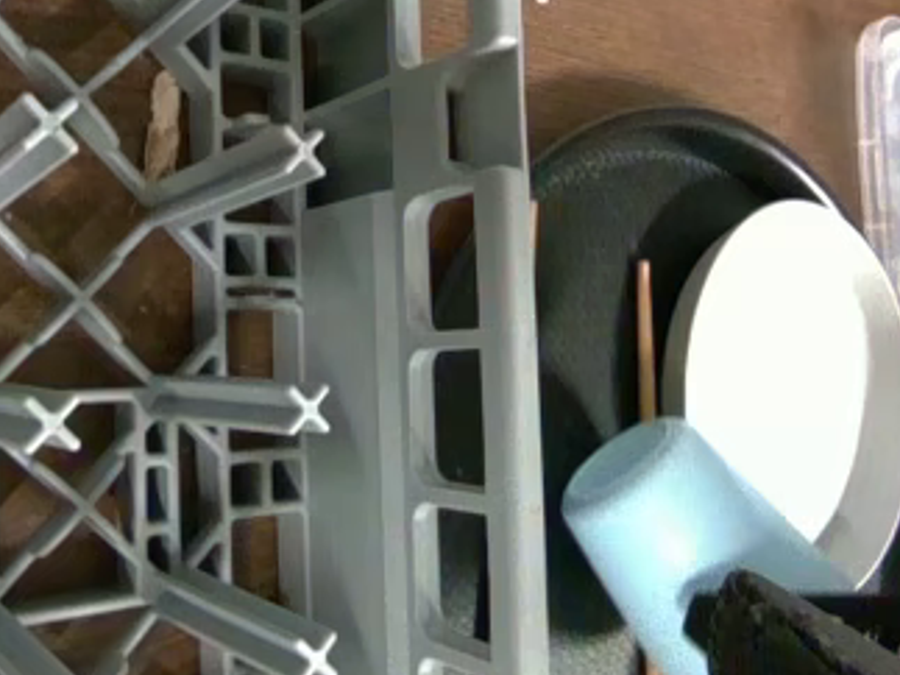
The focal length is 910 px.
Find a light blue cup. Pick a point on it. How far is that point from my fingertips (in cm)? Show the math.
Where the fingertips would meet: at (333, 626), depth ≈ 9.5 cm
Light blue cup: at (670, 522), depth ≈ 30.9 cm
Ahead = object depth − fingertip depth = 30.9 − 9.5 = 21.4 cm
Right of the fingertips ≈ 11.3 cm
Down from the fingertips ≈ 4.1 cm
Distance = √(ahead² + right² + down²) = √(21.4² + 11.3² + 4.1²) = 24.5 cm
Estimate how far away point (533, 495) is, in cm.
21.3
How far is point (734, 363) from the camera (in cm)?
41.7
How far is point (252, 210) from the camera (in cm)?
28.3
